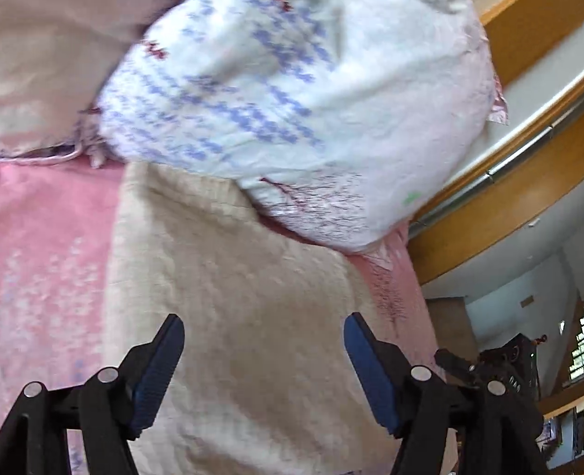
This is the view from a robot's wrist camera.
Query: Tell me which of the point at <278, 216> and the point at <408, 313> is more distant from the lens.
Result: the point at <408, 313>
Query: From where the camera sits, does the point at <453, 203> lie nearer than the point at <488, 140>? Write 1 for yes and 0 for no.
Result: 0
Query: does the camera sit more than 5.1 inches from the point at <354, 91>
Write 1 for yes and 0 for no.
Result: 1
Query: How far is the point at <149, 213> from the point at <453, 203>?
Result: 65.3 inches
